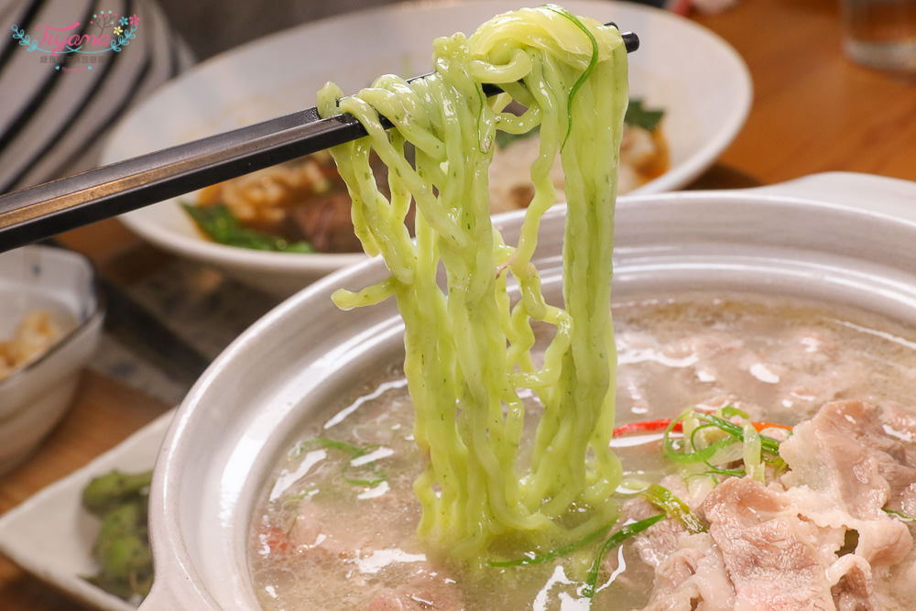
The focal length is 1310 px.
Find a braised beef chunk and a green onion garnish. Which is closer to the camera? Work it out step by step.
Braised beef chunk: pixel (326, 223), depth ≈ 45.0 cm
Green onion garnish: pixel (611, 546), depth ≈ 29.6 cm
Depths: 29.6 < 45.0
Closer: green onion garnish
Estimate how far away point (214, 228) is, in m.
0.461
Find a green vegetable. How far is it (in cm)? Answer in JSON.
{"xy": [237, 232], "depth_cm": 46.1}
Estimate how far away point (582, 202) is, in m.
0.287
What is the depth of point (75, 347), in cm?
39.9
